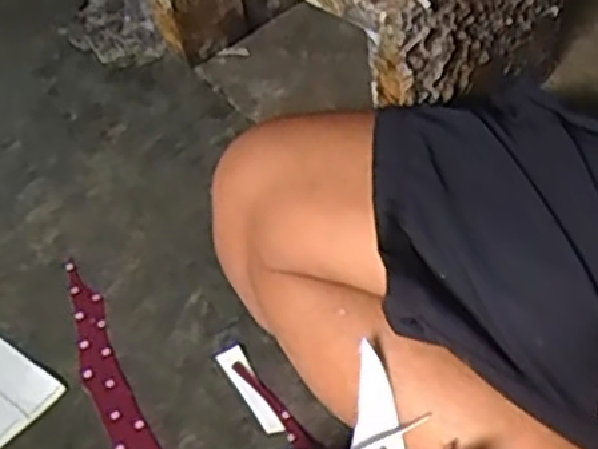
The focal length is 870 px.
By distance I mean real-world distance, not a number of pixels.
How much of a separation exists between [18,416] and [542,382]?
1.127 ft

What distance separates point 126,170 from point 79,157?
0.048 m

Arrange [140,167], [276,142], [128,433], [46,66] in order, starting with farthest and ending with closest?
[46,66] → [140,167] → [128,433] → [276,142]

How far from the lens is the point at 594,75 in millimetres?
747

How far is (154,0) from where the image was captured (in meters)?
0.773

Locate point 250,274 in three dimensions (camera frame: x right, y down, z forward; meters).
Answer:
(-0.027, 0.029, 0.518)

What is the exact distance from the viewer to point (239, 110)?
0.773m

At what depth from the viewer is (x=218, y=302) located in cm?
63.1

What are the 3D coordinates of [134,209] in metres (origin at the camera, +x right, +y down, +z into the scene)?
(-0.127, -0.013, 0.704)

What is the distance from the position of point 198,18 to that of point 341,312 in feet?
1.371

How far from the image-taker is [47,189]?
2.431 feet

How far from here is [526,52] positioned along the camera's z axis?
0.687m

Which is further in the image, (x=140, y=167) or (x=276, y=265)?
(x=140, y=167)

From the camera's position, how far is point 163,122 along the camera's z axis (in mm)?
775

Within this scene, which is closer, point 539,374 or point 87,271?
point 539,374

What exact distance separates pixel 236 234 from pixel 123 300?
155 millimetres

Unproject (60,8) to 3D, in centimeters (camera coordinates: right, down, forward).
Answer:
(-25.6, -23.5, 98.2)

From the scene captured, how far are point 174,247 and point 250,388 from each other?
140mm

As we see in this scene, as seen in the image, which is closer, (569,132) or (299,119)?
(569,132)

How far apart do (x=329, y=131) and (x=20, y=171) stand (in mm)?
353

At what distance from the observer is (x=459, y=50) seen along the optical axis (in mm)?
603

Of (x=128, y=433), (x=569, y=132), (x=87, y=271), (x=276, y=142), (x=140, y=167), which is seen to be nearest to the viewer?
(x=569, y=132)

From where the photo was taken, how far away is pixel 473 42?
61.4cm
